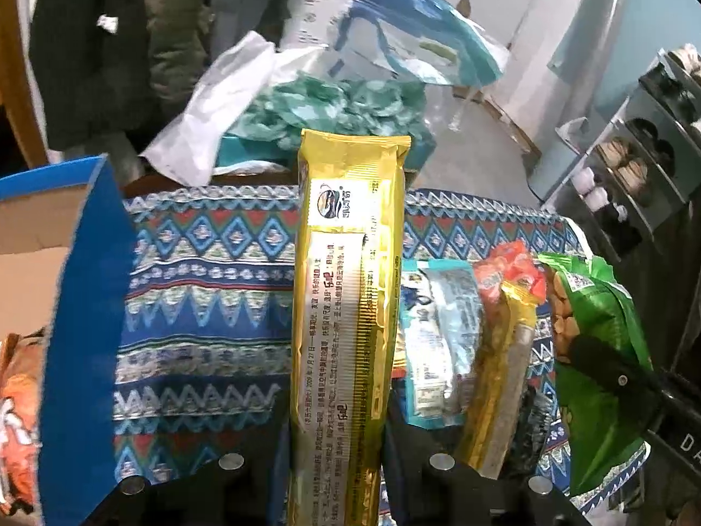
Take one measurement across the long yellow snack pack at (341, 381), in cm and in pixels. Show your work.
True size ≈ 3.1 cm
Edges: (291, 378), (389, 384)
Size in pixels = √((389 - 291)² + (384 - 378)²) = 98 px
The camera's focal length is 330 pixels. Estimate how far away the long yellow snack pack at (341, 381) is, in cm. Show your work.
Depth = focal length · true size / size in pixels = 330 · 3.1 / 98 = 10.4 cm
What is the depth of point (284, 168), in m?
0.443
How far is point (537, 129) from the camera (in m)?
1.275
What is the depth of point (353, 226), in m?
0.103
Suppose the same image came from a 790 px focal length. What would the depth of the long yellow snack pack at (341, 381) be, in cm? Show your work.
Depth = focal length · true size / size in pixels = 790 · 3.1 / 98 = 25.0 cm
